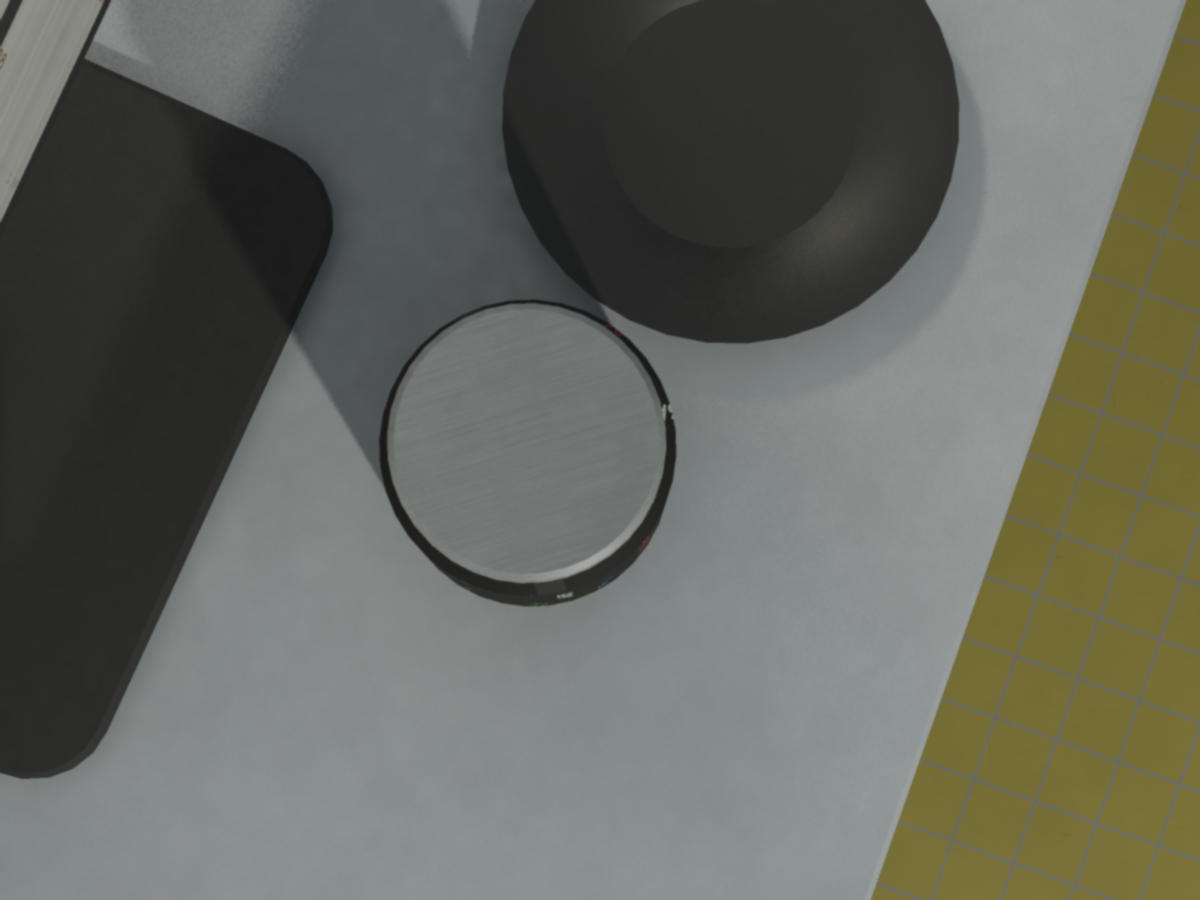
* **camera-to-pixel x=625, y=7 distance (cm):** 108
* **measured depth of the plate at x=730, y=154 (cm):** 108
* **the jar at x=528, y=452 z-depth (cm):** 97
* **distant one of pixel x=52, y=586, pixel x=1182, y=843:** pixel x=1182, y=843
